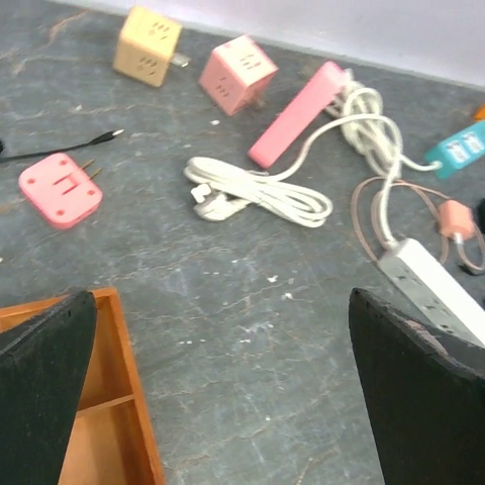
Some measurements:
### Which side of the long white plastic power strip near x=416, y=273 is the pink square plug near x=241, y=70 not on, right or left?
right

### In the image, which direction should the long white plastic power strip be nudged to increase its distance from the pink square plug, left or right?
right

